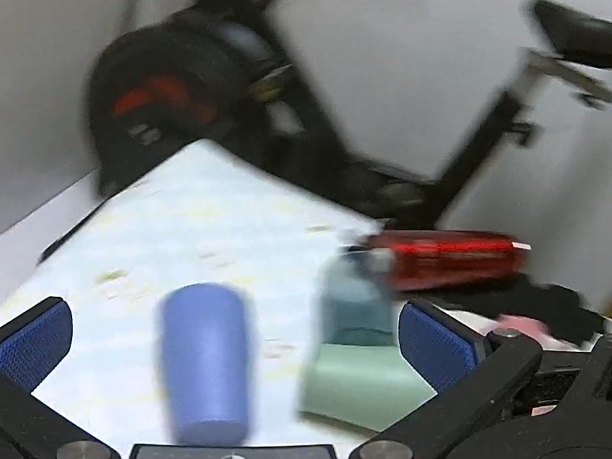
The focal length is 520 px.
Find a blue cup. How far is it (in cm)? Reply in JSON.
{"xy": [208, 363], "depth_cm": 32.6}
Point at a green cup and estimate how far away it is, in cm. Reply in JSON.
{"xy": [358, 387], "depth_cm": 33.4}
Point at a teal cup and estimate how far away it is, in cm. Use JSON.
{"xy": [351, 298], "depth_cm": 41.3}
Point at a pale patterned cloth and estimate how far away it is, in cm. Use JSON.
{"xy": [176, 240], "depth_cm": 50.8}
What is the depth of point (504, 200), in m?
1.177
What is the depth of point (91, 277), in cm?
43.7
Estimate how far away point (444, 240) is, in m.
0.495
